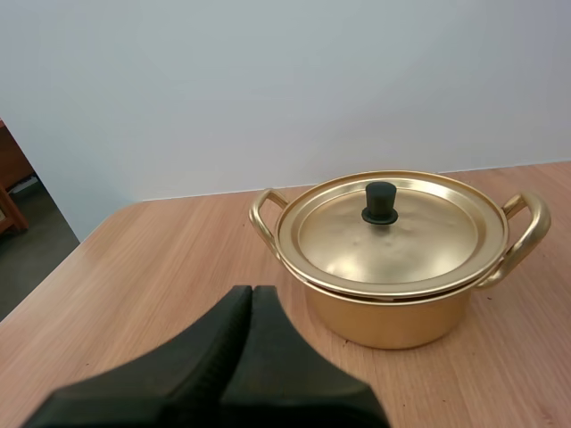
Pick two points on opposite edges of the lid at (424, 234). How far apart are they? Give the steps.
True size: about 16.0 cm
Edges: (277, 234), (507, 234)
Size in pixels = 507 - 277 = 230 px
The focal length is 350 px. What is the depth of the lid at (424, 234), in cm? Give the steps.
Depth = focal length * true size / size in pixels = 350 * 16.0 / 230 = 24.3 cm
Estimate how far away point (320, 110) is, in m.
0.440
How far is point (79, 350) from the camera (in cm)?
29.7
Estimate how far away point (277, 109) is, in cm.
44.4
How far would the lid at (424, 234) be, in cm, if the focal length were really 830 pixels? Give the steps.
Depth = focal length * true size / size in pixels = 830 * 16.0 / 230 = 57.7 cm
